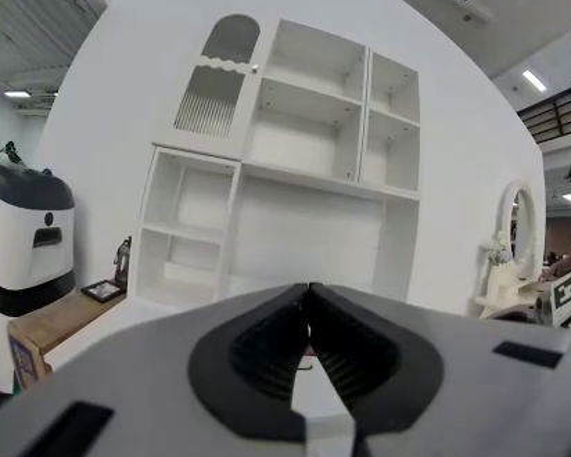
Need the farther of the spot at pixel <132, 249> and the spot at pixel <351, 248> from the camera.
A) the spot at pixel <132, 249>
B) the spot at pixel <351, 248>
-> B) the spot at pixel <351, 248>
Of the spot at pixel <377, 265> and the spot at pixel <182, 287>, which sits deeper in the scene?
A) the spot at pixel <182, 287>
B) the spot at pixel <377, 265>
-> B) the spot at pixel <377, 265>
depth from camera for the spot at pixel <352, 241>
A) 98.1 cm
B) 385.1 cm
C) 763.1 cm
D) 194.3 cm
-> A) 98.1 cm
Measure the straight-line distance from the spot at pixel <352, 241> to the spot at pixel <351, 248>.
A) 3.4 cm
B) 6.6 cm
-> A) 3.4 cm
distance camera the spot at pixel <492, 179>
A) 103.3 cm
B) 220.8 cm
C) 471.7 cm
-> A) 103.3 cm
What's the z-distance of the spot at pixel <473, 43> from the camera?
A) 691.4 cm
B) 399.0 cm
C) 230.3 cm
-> C) 230.3 cm
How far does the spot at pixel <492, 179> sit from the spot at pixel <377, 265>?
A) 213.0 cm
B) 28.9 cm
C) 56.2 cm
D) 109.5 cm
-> D) 109.5 cm
